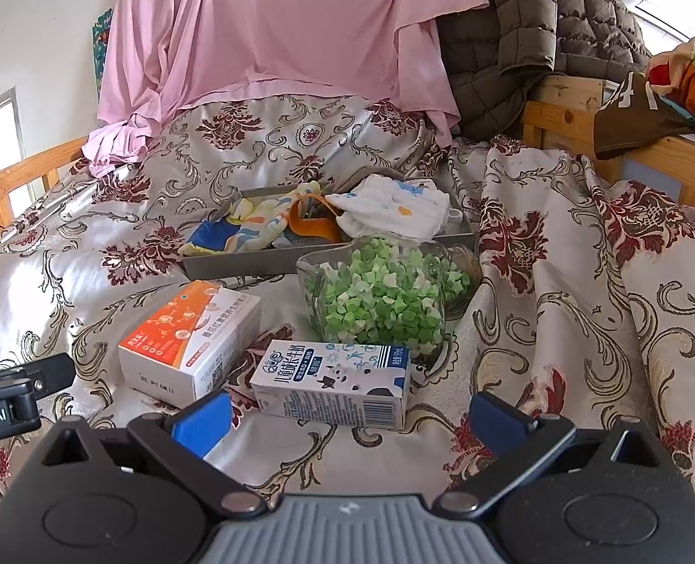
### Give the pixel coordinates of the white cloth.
(396, 208)

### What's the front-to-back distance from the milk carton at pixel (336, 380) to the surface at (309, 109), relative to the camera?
52.5 cm

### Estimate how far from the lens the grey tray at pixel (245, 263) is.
42.1 cm

